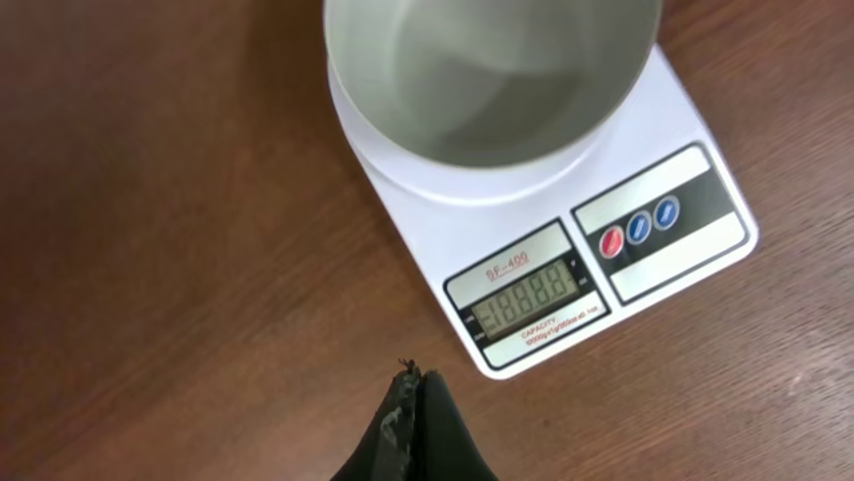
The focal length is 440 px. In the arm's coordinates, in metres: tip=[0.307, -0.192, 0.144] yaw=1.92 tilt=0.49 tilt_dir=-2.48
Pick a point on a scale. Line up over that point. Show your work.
Scale: pixel (555, 242)
Spot straight below the gripper: (467, 310)
Offset right in the picture ≈ 0.044 m
Offset up in the picture ≈ 0.035 m
Picture right, in the arm's axes = (cos(yaw), sin(yaw)) = (cos(1.92), sin(1.92)) = (-0.342, 0.940)
Picture up, in the arm's axes = (-sin(yaw), cos(yaw)) = (-0.940, -0.342)
Move = offset right * picture right + offset up * picture up = 0.044 * (-0.342, 0.940) + 0.035 * (-0.940, -0.342) = (-0.048, 0.029) m
New position = tip + move = (0.307, -0.192) + (-0.048, 0.029) = (0.259, -0.163) m
Length of the move = sqrt((-0.048)^2 + 0.029^2) = 0.056 m
Lined up before the move (within 0.02 m)? 0.056 >= 0.02, so no
